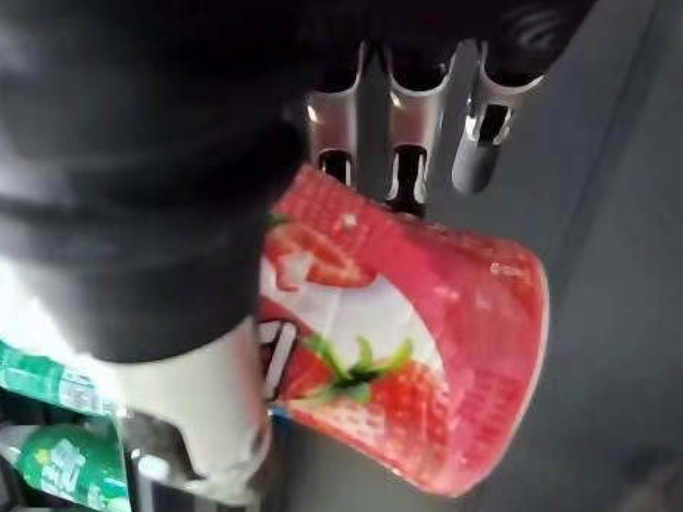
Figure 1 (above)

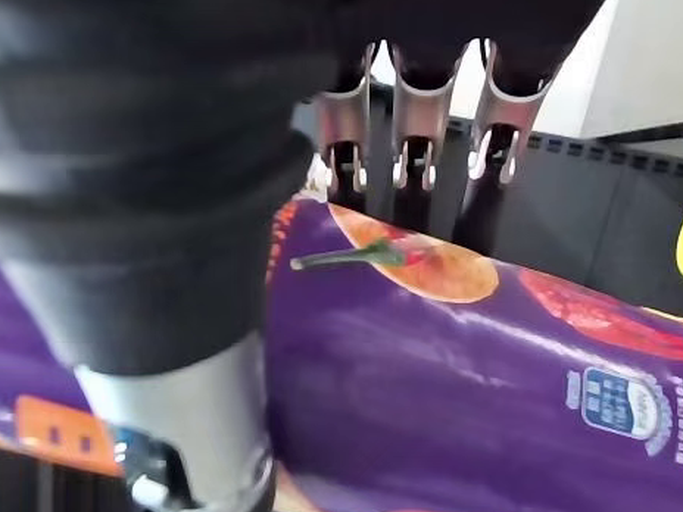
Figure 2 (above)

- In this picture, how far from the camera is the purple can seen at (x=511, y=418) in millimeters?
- 83 millimetres.
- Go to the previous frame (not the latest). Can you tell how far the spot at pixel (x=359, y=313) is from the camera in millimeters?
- 99 millimetres.
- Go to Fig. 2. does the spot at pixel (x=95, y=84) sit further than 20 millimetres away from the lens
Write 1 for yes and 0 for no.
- 1
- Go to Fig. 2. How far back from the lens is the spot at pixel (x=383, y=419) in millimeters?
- 84 millimetres.
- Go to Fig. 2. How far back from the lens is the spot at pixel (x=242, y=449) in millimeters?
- 73 millimetres.
